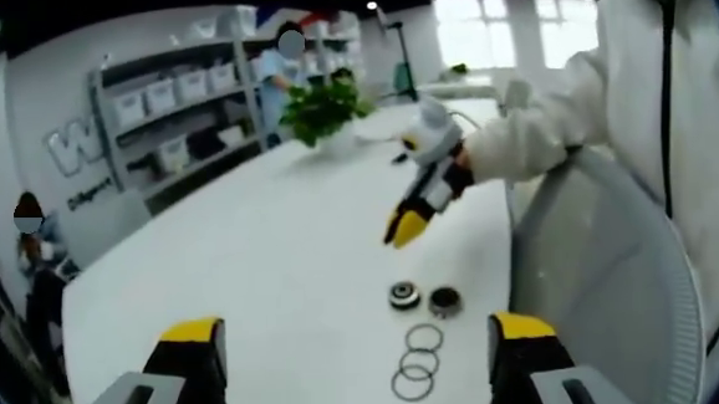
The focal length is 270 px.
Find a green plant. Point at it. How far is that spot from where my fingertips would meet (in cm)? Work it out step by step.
Where the fingertips would meet: pixel (359, 320), depth ~ 11.6 cm
Green plant: pixel (319, 110), depth ~ 89.9 cm
Ahead = object depth - fingertip depth = 89.9 - 11.6 = 78.3 cm
Right of the fingertips ~ -12.0 cm
Down from the fingertips ~ -36.5 cm
Straight-line distance = sqrt(ahead**2 + right**2 + down**2) = sqrt(78.3**2 + (-12.0)**2 + (-36.5)**2) = 87.2 cm
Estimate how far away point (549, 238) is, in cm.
30.9
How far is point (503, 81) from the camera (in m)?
4.003
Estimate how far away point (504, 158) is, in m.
0.317
